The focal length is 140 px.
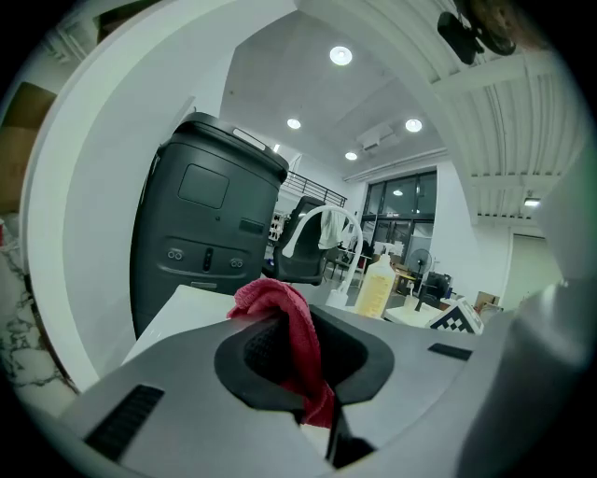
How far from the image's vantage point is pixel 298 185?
19.684 ft

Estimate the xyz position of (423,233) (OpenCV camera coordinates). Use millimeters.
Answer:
(4620, -152, 4230)

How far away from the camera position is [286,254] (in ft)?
1.232

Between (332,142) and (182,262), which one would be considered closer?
(182,262)

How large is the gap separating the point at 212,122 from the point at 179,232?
1.260 feet

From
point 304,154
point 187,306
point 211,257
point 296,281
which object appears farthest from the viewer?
point 304,154

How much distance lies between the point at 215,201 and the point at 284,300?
49.4 centimetres

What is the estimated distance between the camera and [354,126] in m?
4.395

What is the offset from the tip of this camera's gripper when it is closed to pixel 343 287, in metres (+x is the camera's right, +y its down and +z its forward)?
(0.132, 0.101, 0.309)

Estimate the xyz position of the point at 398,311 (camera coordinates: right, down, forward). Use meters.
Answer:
(0.581, 0.429, 0.669)

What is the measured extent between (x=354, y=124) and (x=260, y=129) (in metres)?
3.597

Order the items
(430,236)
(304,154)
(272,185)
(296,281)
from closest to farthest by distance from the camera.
(272,185), (296,281), (430,236), (304,154)

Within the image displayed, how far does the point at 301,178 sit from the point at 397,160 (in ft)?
14.106

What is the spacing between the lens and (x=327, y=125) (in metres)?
4.608

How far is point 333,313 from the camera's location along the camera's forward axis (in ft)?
0.294

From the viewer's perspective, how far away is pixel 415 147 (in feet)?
13.310

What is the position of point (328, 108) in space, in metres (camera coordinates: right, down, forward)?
(1.031, -4.473, 3.823)

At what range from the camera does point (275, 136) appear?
498.9 centimetres

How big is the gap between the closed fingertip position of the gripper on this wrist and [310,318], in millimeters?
23

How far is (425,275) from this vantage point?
11.614 ft

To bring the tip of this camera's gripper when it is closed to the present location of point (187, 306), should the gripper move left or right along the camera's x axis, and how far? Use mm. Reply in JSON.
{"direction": "left", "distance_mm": 273}

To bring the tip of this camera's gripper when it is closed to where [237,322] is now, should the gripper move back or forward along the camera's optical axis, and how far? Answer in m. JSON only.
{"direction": "back", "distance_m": 0.039}

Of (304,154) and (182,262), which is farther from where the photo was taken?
(304,154)

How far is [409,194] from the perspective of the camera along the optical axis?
491.7 cm

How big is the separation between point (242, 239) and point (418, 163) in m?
6.949

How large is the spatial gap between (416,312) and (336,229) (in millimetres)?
779

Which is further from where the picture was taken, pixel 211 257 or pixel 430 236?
pixel 430 236
